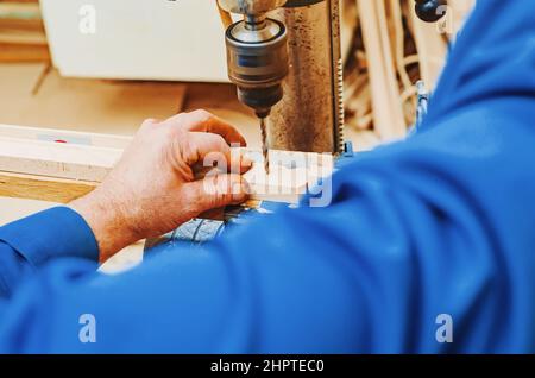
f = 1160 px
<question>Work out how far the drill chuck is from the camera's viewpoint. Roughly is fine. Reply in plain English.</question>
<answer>1.12 metres, roughly.</answer>
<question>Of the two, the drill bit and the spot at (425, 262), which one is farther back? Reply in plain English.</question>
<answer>The drill bit, by depth.</answer>
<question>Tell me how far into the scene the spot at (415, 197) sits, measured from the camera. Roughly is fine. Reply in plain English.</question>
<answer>Around 0.82 metres.</answer>
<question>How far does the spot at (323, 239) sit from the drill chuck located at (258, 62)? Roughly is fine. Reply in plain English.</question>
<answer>Roughly 0.34 metres.</answer>
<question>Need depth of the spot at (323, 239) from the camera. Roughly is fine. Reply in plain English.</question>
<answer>The camera is 0.83 metres from the spot at (323, 239).</answer>
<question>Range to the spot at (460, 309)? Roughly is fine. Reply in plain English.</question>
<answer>Looks like 0.81 metres.</answer>
